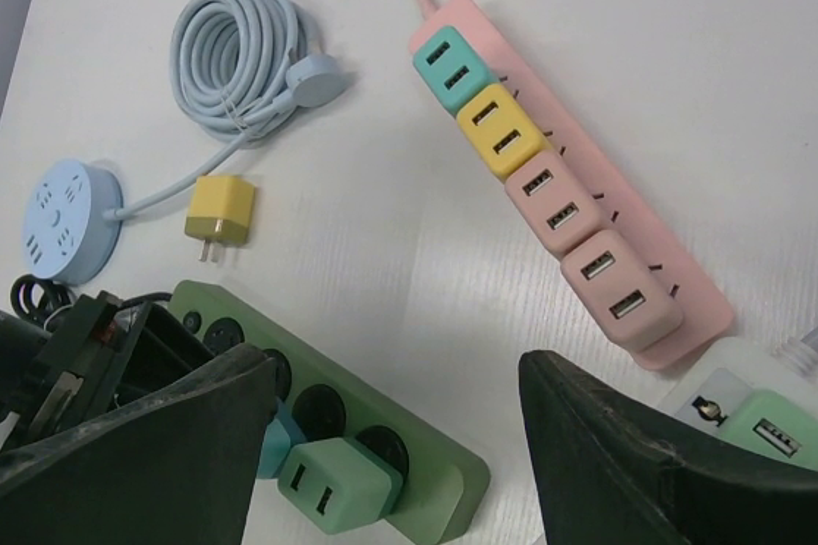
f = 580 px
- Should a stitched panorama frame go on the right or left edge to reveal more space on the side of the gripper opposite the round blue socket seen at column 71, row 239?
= right
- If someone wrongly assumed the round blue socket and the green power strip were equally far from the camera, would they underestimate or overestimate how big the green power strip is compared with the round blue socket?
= overestimate
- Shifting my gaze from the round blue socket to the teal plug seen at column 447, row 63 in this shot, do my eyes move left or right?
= right
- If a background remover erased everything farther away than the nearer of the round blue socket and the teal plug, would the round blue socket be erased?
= yes
